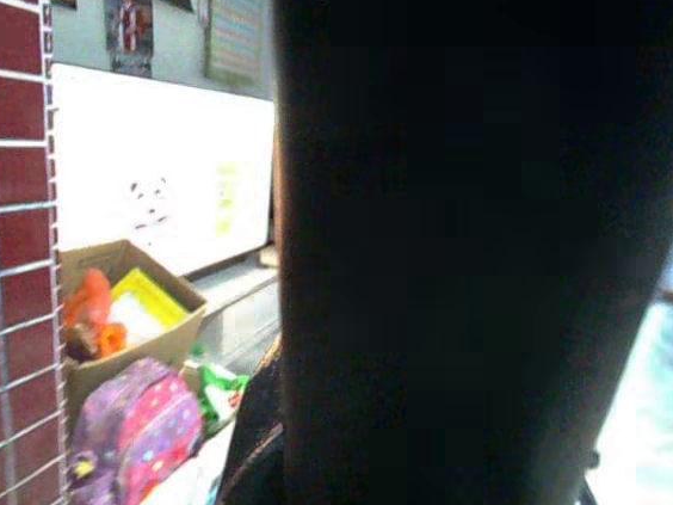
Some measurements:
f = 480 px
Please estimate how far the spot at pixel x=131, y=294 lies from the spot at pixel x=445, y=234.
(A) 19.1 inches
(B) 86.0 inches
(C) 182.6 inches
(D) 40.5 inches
(D) 40.5 inches
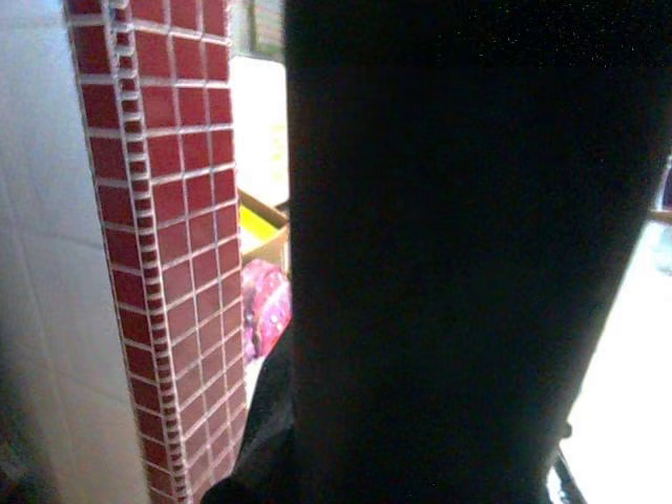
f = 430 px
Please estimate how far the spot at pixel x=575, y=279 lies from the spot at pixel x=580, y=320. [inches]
0.3 inches
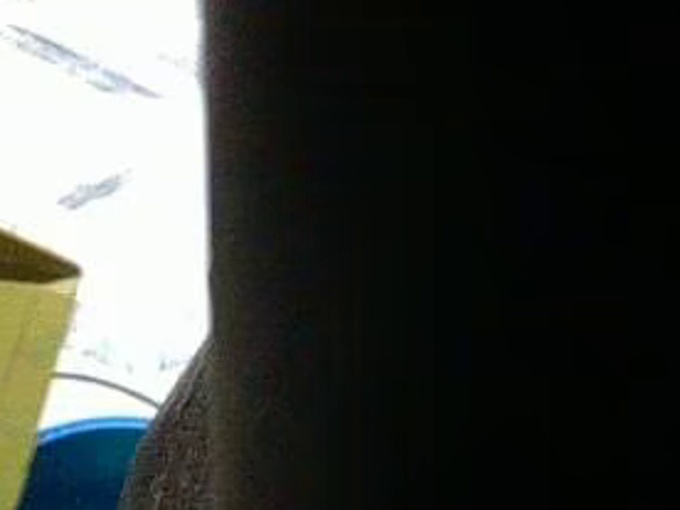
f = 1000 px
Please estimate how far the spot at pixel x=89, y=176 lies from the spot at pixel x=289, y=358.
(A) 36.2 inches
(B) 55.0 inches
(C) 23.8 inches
(B) 55.0 inches
